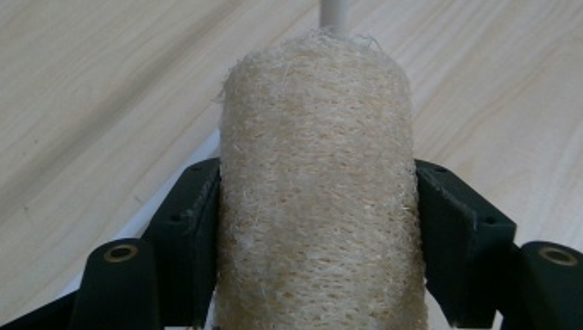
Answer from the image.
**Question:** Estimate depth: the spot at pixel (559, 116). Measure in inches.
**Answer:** 6.8 inches

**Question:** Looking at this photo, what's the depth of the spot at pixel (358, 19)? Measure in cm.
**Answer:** 19.7 centimetres

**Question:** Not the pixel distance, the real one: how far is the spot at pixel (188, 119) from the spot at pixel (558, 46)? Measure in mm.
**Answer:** 187 millimetres

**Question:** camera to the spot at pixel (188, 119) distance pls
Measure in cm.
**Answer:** 17.9 centimetres

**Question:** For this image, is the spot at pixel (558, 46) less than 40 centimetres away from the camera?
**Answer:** Yes

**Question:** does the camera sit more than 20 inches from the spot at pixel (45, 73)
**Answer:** No

